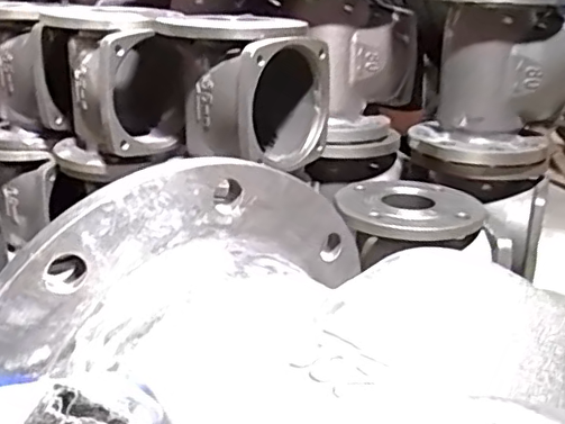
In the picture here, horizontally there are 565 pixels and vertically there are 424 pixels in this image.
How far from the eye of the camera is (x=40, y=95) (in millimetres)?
957

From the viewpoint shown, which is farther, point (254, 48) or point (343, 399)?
point (254, 48)

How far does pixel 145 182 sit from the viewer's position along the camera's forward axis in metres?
0.402

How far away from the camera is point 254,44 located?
2.351 ft

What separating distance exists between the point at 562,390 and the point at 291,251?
22.7 centimetres

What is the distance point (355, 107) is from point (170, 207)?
2.017 feet

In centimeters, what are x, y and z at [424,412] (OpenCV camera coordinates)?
(6.2, 8.7, 28.7)

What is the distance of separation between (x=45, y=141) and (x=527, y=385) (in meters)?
0.835

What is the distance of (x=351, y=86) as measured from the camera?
97.4 cm

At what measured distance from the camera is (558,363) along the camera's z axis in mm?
311

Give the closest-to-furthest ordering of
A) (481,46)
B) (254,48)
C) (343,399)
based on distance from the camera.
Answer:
(343,399) → (254,48) → (481,46)

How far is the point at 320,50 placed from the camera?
2.565ft

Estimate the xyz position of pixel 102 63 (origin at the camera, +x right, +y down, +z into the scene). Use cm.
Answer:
(-21.5, -17.8, 81.7)

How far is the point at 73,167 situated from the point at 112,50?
7.62 inches

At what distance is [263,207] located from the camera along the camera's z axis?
0.466m

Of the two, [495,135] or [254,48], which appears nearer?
[254,48]

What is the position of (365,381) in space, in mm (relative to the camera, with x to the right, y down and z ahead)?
(38, 77, 300)

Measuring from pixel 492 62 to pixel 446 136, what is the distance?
112mm

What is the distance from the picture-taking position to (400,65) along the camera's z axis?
3.139 feet

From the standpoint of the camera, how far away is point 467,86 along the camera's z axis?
0.902 m

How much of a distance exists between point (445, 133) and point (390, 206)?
0.573 feet

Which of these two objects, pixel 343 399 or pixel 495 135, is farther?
pixel 495 135

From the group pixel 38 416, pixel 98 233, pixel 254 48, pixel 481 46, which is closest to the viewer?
pixel 38 416
